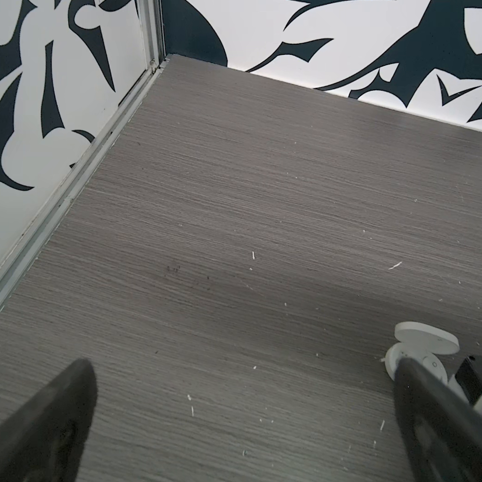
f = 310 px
Operator: lateral delta fingertips to the white charging case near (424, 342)
Robot: Looks like 19cm to the right.
Operator: Along the approach vector, what's the offset from the TCP to the white charging case?
Robot: 16cm more.
